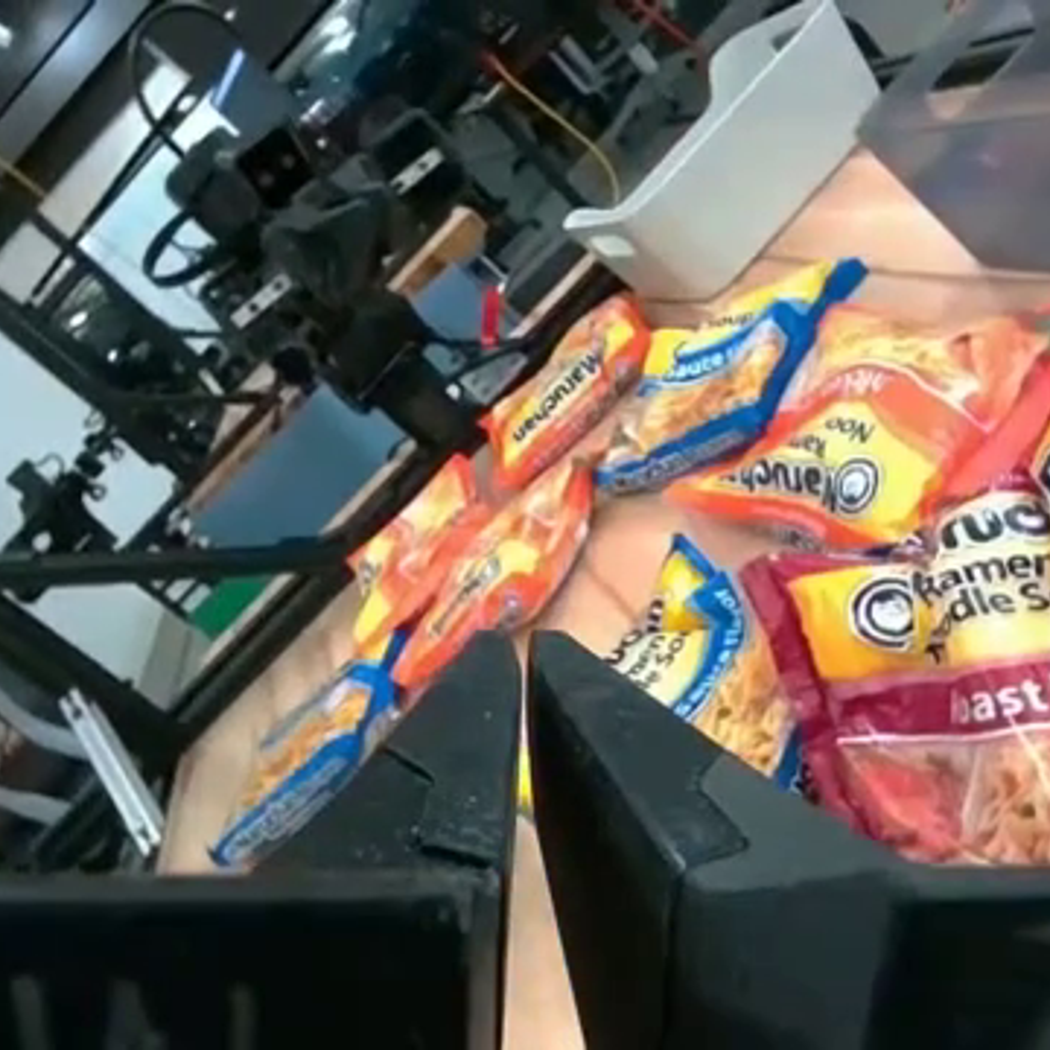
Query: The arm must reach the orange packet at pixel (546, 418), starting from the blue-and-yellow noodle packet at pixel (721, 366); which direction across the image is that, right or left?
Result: Left
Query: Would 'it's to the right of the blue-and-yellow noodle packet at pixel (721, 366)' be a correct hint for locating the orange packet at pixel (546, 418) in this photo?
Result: No
